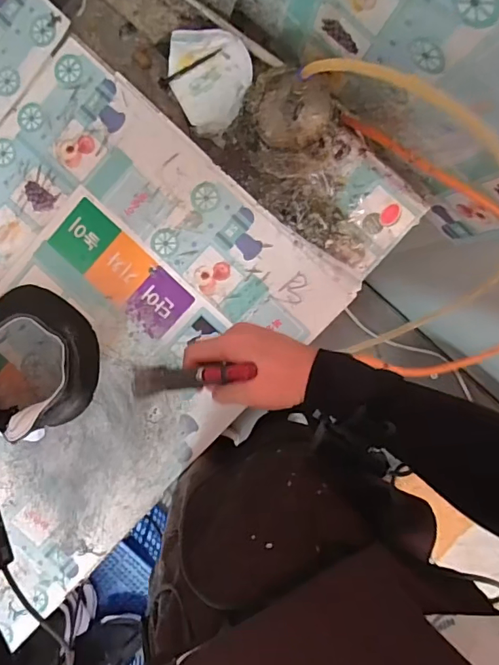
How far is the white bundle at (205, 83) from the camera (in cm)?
61.6
